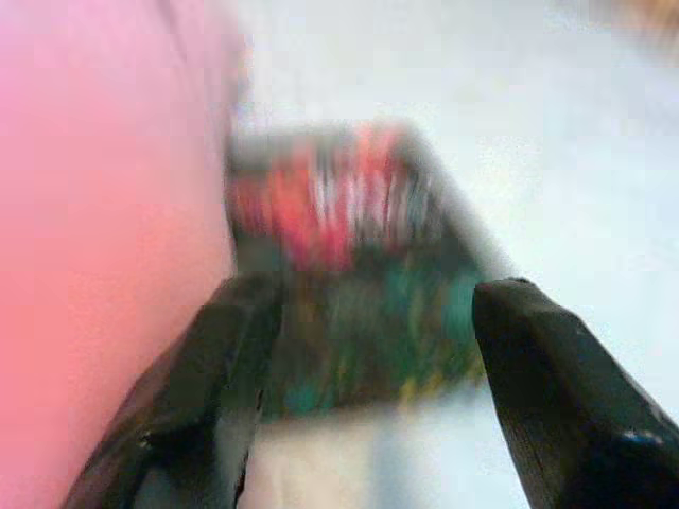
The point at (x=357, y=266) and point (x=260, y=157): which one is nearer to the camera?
the point at (x=357, y=266)

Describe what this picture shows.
A blurry view of two black gripper fingers in front of a dark, multicolored boxy item on a pale surface, with a large pink shape on the left.

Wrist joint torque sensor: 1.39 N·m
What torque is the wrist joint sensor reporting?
1.39 N·m

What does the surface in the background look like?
It is a pale, whitish surface that looks plain and blurry.

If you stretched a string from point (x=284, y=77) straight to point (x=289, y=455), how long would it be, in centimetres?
It comes to 34.6 cm.

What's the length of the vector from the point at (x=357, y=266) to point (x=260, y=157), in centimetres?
They're about 11.8 cm apart.

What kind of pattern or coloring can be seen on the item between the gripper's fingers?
It has blurry patches of red and white toward the top and dark green with bits of teal and yellow lower down.

